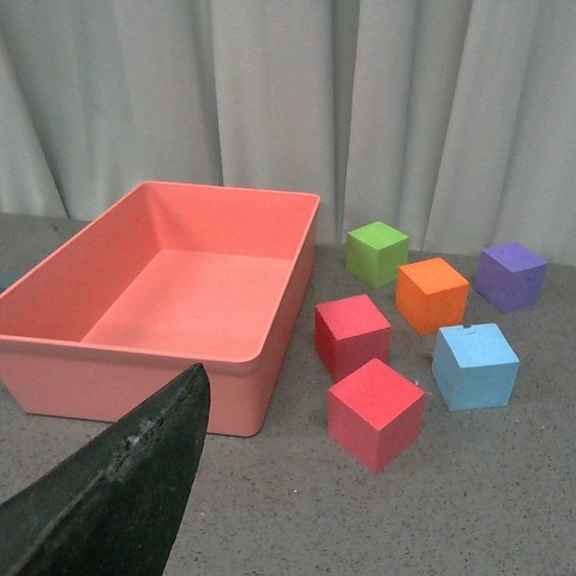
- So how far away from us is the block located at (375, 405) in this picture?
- 0.391m
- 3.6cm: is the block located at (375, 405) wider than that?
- Yep
